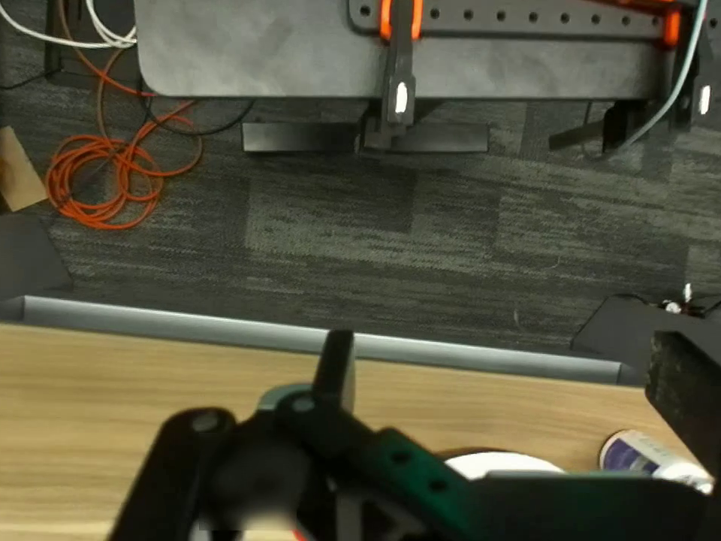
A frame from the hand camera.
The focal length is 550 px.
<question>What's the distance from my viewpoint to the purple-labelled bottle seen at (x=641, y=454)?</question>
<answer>~37.2 centimeters</answer>
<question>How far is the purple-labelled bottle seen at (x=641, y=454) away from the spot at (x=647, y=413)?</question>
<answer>~4.1 centimeters</answer>
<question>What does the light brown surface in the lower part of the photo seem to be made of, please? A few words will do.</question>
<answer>Wood or wood-effect laminate</answer>
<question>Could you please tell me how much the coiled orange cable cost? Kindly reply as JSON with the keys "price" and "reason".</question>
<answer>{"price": null, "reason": "The photo can't show what the cable cost, so I can't tell."}</answer>
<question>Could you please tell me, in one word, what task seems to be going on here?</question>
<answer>Unclear</answer>
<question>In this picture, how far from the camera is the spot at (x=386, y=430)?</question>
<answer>~10.0 centimeters</answer>
